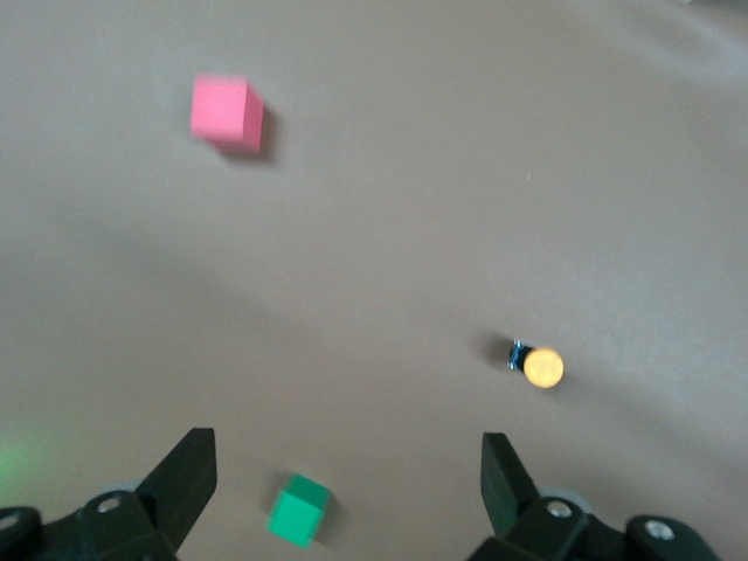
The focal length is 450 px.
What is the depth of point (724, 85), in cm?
51.0
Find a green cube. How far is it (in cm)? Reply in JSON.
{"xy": [298, 510], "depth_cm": 49.8}
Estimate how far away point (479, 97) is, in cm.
52.6
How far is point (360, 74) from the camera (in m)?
0.533
